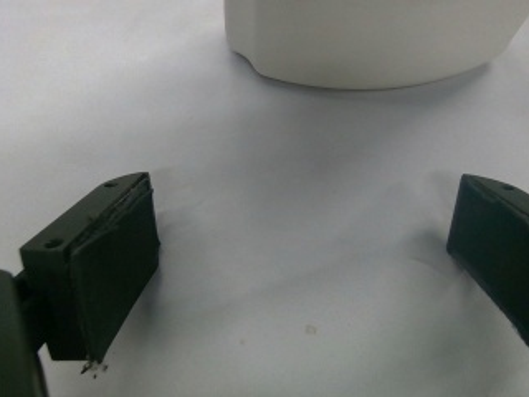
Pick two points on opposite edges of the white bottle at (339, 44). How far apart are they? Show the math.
Physical size ≈ 9.8 cm
Edges: (228, 44), (508, 44)
Size in pixels = 508 − 228 = 280 px
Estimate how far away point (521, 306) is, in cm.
6.7
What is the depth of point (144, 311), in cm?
9.5
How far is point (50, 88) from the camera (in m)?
0.124
